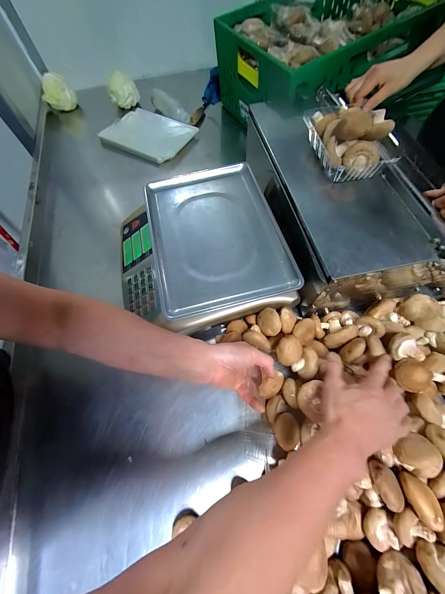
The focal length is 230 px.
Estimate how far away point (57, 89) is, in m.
0.697
